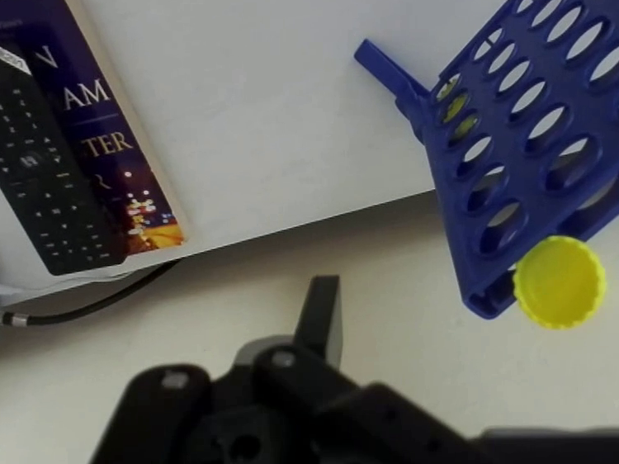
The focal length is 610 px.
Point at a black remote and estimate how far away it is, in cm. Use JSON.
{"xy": [30, 158], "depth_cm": 38.1}
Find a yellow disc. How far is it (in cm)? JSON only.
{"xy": [559, 282], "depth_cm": 20.5}
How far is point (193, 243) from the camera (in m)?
0.483
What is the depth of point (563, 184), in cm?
21.3
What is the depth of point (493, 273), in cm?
21.4
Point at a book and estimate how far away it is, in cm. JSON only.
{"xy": [101, 120], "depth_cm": 39.8}
